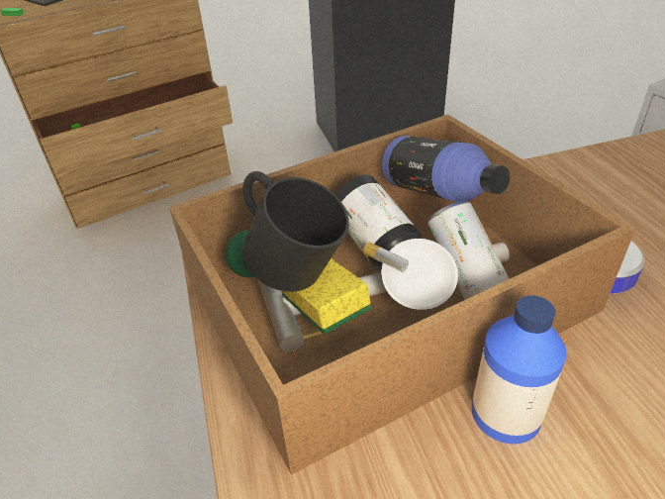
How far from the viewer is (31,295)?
6.328ft

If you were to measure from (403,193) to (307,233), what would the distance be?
23.5cm

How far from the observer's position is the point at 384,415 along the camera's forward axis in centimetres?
53.3

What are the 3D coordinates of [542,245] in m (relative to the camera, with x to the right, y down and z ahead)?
(0.256, -0.005, 0.684)

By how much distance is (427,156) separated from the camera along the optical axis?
644 millimetres

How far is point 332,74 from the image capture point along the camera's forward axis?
231.4 cm

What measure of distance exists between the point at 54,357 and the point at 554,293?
1.611 metres

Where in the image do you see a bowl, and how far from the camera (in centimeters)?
(422, 274), 60.7 centimeters

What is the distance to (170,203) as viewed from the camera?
7.614ft

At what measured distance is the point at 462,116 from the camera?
9.123 ft

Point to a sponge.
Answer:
(332, 298)

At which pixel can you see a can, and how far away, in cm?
(467, 248), 60.8 cm

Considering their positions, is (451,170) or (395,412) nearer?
(395,412)

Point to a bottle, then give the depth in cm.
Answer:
(442, 168), 61.7 cm

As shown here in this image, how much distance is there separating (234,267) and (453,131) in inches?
13.93

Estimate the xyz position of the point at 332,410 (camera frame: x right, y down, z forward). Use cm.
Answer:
(0.0, 14.0, 48.2)

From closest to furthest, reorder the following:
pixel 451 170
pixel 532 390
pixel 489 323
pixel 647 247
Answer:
1. pixel 532 390
2. pixel 489 323
3. pixel 451 170
4. pixel 647 247

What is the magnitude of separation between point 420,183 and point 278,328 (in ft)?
0.781

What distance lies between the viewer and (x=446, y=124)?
76.8 cm

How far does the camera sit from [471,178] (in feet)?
1.977

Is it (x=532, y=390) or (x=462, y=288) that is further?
(x=462, y=288)
